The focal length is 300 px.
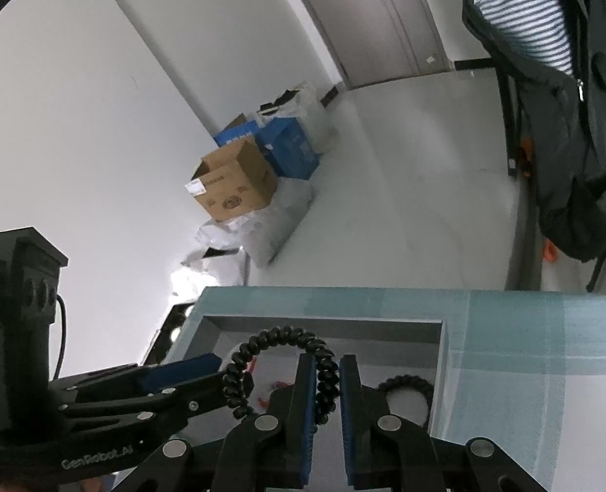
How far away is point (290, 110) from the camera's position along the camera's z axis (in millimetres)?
1295

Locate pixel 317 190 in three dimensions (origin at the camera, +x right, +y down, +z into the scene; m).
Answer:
(0.058, -0.235, 1.254)

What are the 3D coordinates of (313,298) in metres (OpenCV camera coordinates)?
(0.009, 0.048, 0.270)

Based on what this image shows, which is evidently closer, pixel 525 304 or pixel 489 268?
pixel 525 304

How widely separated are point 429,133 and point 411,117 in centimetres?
25.0

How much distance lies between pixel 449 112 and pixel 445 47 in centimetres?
86.6

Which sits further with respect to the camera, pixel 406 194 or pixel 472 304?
pixel 406 194

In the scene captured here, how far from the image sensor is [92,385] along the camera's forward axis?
0.13 metres

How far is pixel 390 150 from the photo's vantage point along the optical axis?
1239 millimetres

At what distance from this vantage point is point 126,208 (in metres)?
0.92

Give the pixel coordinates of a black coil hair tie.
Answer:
[271, 342]

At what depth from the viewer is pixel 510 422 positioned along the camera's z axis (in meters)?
0.12

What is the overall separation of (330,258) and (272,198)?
34.7 cm

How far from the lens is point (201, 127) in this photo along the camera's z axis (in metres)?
1.18

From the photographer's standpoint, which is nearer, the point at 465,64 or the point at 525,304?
the point at 525,304

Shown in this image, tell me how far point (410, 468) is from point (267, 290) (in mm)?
265

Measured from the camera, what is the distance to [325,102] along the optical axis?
209.6cm

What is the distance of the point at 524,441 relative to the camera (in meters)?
0.11
